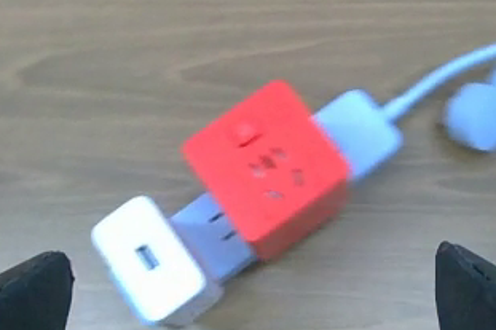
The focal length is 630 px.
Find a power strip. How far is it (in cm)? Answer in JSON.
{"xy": [278, 166], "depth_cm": 28.5}
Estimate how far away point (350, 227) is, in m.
0.364
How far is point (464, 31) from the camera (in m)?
0.392
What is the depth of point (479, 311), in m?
0.118
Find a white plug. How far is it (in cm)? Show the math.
Position in the image: (165, 282)
Endpoints: (121, 290), (183, 242)
Size in pixels = √((183 − 121)² + (290 − 242)²) = 78 px
Physical size ≈ 3.4 cm
Depth = focal length × physical size ÷ size in pixels = 630 × 3.4 ÷ 78 = 27.5 cm
